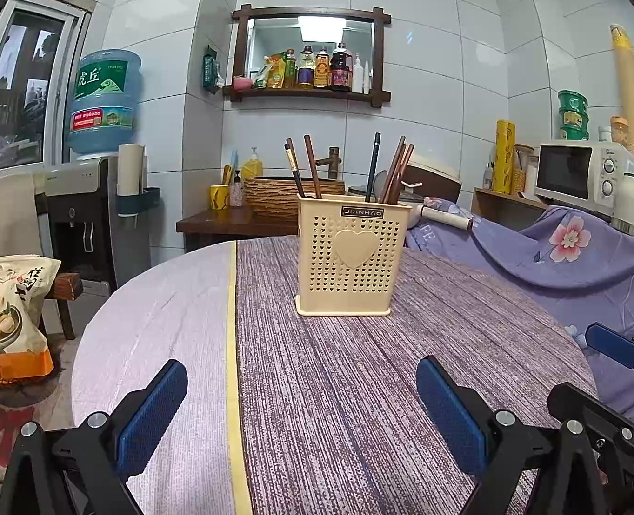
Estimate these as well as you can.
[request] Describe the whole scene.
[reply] A round table with a cloth that is partly pale and partly dark and streaked stands in a white-tiled room, with a cream holder of chopsticks on top. Behind it are a mirror with a shelf of bottles, a water dispenser on the left, and a microwave on the right near a purple cloth with a pink flower. Black gripper arms with blue pads reach in from the bottom and right edges.
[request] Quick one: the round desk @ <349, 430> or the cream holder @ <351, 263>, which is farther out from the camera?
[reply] cream holder
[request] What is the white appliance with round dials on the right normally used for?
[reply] It is a microwave, used for heating food.
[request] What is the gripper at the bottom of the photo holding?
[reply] Nothing, it's open and empty.
